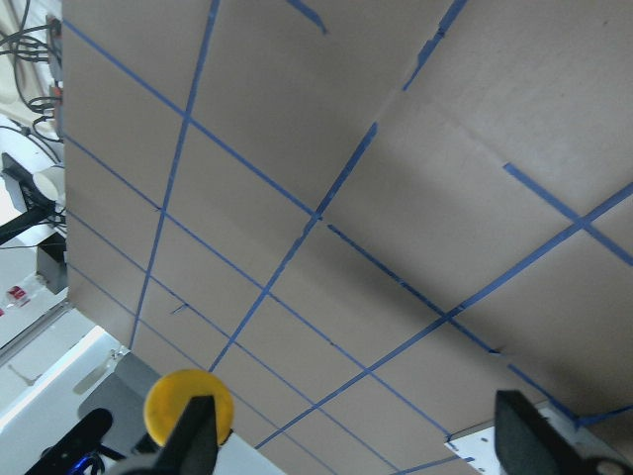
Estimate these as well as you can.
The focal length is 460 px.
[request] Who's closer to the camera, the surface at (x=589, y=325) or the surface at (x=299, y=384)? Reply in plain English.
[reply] The surface at (x=589, y=325), by the look of it.
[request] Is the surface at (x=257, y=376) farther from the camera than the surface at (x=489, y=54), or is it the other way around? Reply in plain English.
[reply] The surface at (x=257, y=376) is more distant.
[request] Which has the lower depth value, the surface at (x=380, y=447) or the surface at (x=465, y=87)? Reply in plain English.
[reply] Should be the surface at (x=465, y=87).
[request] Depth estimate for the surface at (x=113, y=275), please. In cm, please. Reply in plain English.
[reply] I'd estimate 112.7cm.
